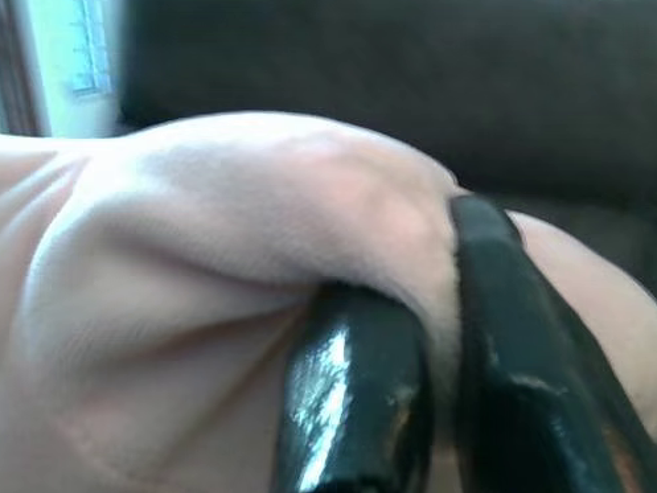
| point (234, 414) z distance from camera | 3.0 inches |
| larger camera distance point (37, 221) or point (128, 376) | point (37, 221) |
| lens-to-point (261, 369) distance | 2.9 inches |
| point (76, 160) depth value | 4.3 inches |
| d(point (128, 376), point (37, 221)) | 1.7 inches |
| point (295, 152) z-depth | 2.8 inches |
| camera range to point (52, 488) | 3.2 inches |
